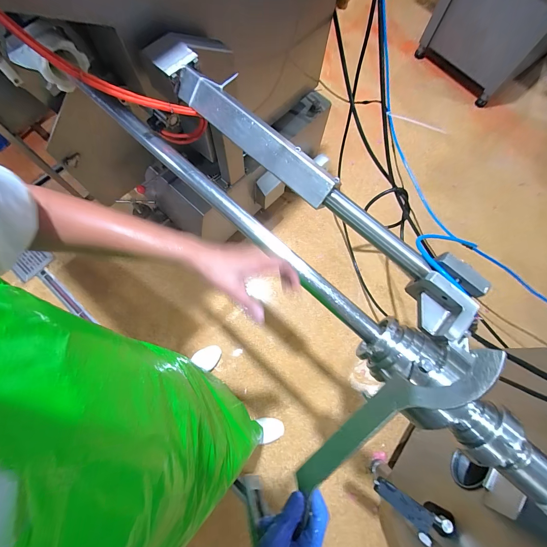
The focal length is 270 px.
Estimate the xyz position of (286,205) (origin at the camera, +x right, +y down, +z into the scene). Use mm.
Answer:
(78, -407, 1641)

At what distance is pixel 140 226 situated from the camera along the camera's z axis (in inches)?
14.70

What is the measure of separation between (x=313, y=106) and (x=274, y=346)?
114.4 cm

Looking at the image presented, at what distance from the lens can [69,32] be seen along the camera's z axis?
588 mm

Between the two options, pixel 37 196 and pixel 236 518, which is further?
pixel 236 518

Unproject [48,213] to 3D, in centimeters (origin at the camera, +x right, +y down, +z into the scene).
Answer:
(-26.9, -7.2, 32.9)

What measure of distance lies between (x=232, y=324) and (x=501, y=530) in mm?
1142

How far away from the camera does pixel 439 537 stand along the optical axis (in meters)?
0.77

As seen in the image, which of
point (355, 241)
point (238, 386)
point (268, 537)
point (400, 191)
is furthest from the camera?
point (355, 241)

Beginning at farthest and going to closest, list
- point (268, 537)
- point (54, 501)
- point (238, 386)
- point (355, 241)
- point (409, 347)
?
point (355, 241) > point (238, 386) > point (409, 347) > point (268, 537) > point (54, 501)

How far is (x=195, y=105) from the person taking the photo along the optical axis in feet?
1.82

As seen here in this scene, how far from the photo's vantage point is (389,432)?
1.30 m

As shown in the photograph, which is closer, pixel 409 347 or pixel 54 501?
pixel 54 501

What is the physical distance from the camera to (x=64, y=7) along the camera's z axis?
43.4 centimetres

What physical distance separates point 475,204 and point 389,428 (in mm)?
1333

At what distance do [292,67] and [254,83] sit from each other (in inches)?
7.24

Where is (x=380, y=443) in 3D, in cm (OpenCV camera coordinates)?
(50.1, 79.6, 128.7)

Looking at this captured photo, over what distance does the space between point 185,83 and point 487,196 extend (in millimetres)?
1808

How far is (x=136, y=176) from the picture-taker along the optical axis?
1073mm

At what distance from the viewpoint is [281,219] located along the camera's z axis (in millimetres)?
1630

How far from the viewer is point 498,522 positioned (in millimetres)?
678

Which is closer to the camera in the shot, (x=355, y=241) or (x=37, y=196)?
(x=37, y=196)

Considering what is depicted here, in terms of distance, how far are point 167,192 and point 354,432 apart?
1092 millimetres
